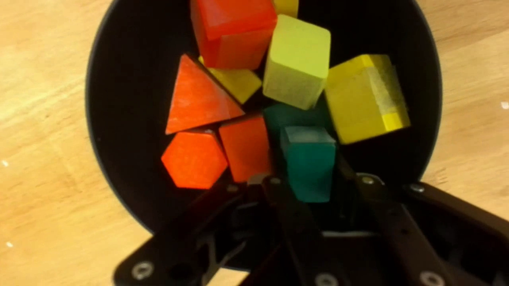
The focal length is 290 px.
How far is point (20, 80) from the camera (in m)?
0.21
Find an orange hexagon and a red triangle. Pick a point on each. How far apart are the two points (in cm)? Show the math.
Orange hexagon: at (195, 161), depth: about 17.3 cm
Red triangle: at (201, 97), depth: about 16.1 cm
Gap in the image plane: about 3.6 cm
Depth gap = 17.3 - 16.1 = 1.2 cm
Total distance = sqrt(gap in the image plane^2 + depth gap^2) = sqrt(3.6^2 + 1.2^2) = 3.8 cm
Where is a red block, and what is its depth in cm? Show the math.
Pixel: (246, 147)
Edge pixels: (228, 158), (268, 144)
Span in pixels = sqrt((268 - 228)^2 + (158 - 144)^2) = 42 px
Actual span: about 2.5 cm
Distance = focal length * actual span / span in pixels = 290 * 2.5 / 42 = 17.3 cm
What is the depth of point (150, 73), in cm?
17.2
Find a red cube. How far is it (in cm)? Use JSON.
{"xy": [238, 36], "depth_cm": 13.5}
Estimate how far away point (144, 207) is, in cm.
16.3
